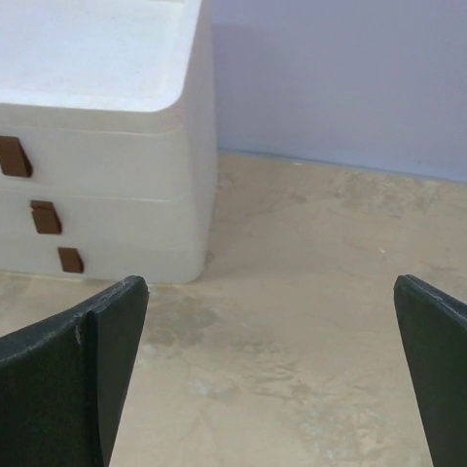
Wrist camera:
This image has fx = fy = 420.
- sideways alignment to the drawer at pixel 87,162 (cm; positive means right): -15.4
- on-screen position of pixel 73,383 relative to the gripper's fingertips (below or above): below
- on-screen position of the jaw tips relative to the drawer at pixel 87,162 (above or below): below
